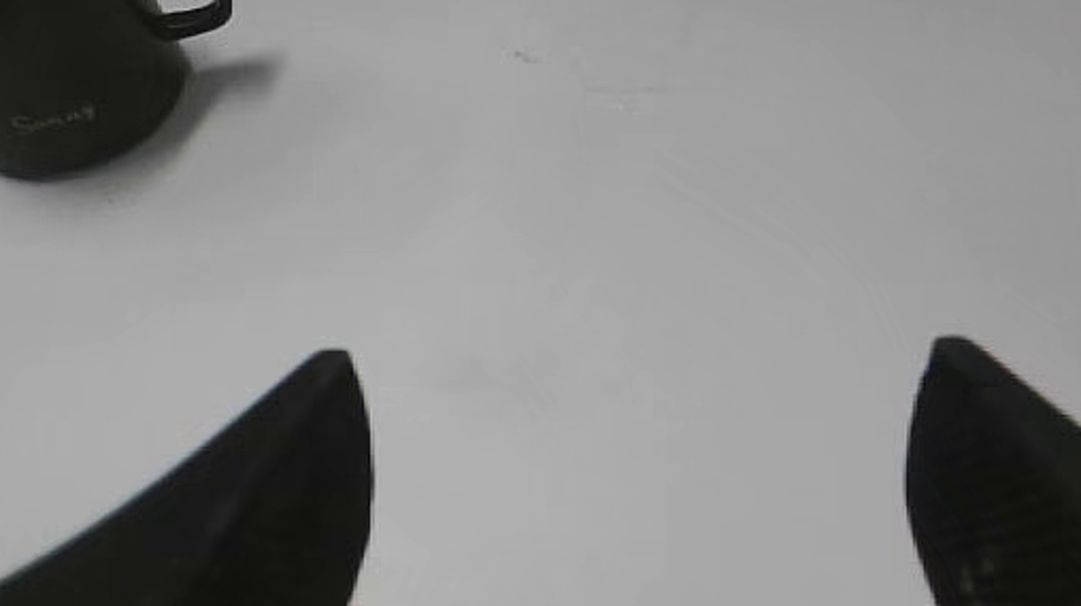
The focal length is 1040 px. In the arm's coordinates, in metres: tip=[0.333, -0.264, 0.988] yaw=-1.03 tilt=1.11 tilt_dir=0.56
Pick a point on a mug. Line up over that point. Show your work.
Mug: pixel (62, 18)
Going straight down, the gripper lands: below the picture
Offset right in the picture ≈ -0.200 m
Offset up in the picture ≈ 0.226 m
Picture right, in the arm's axes = (cos(yaw), sin(yaw)) = (cos(-1.03), sin(-1.03)) = (0.515, -0.857)
Picture up, in the arm's axes = (-sin(yaw), cos(yaw)) = (0.857, 0.515)
Move = offset right × picture right + offset up × picture up = -0.200 × (0.515, -0.857) + 0.226 × (0.857, 0.515) = (0.091, 0.288) m
New position = tip + move = (0.333, -0.264) + (0.091, 0.288) = (0.424, 0.024) m
Length of the move = √(0.091² + 0.288²) = 0.302 m
Lined up before moving (within 0.02 m)? 0.302 ≥ 0.02, so no
